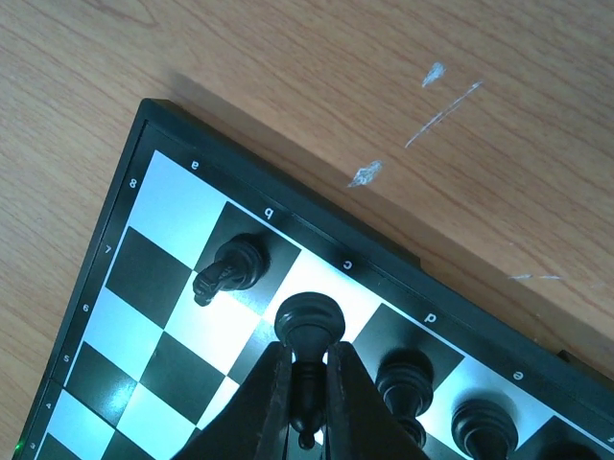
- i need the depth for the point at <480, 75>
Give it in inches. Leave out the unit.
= 4.6
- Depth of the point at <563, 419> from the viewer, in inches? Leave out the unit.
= 4.5
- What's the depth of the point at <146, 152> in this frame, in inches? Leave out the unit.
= 5.4
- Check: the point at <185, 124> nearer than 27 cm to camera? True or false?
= True.
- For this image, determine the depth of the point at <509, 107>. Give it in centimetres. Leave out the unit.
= 11.6
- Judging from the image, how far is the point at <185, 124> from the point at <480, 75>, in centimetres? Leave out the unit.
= 9.8
